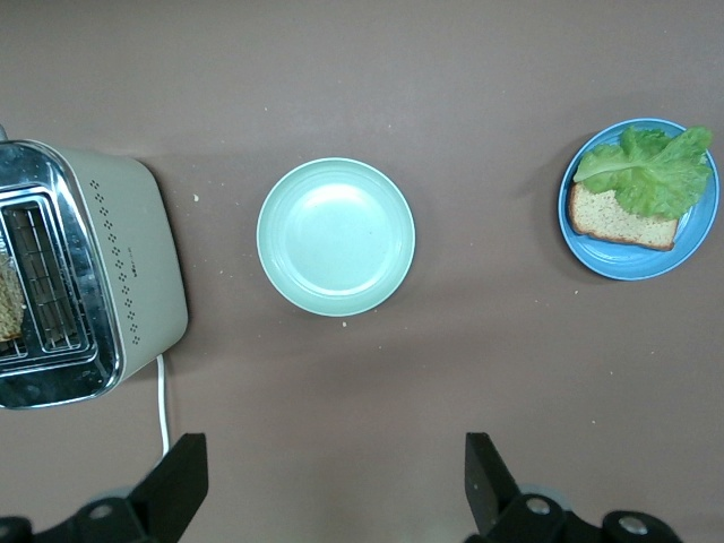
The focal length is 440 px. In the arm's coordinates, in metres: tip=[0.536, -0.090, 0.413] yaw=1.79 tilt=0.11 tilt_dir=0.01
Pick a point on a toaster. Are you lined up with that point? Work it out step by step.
Toaster: at (86, 242)
Where the gripper would land: (365, 260)
Error right in the picture ~ -0.247 m
Error up in the picture ~ 0.049 m
Picture right, in the arm's axes = (cos(yaw), sin(yaw)) = (cos(1.79), sin(1.79)) = (-0.217, 0.976)
Picture up, in the arm's axes = (-sin(yaw), cos(yaw)) = (-0.976, -0.217)
Move = error right * picture right + error up * picture up = -0.247 * (-0.217, 0.976) + 0.049 * (-0.976, -0.217) = (0.006, -0.252) m
Target = tip + move = (0.536, -0.090) + (0.006, -0.252) = (0.542, -0.342) m
Distance to move = sqrt(0.006**2 + (-0.252)**2) = 0.252 m
Lined up (within 0.02 m)? 0.252 >= 0.02, so no
